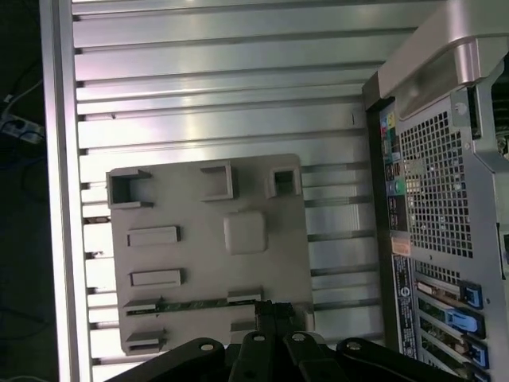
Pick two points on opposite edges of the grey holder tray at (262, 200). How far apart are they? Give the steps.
Actual size ≈ 22.0 cm
Edges: (112, 265), (308, 247)
Size in pixels = √((308 − 112)² + (265 − 247)²) = 197 px
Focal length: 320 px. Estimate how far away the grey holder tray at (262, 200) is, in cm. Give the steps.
Depth = focal length × actual size ÷ size in pixels = 320 × 22.0 ÷ 197 = 35.7 cm
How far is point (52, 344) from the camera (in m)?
1.148
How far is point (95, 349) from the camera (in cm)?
35.3
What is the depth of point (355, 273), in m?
0.362
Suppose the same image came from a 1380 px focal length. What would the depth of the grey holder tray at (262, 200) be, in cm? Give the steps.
Depth = focal length × actual size ÷ size in pixels = 1380 × 22.0 ÷ 197 = 154.1 cm
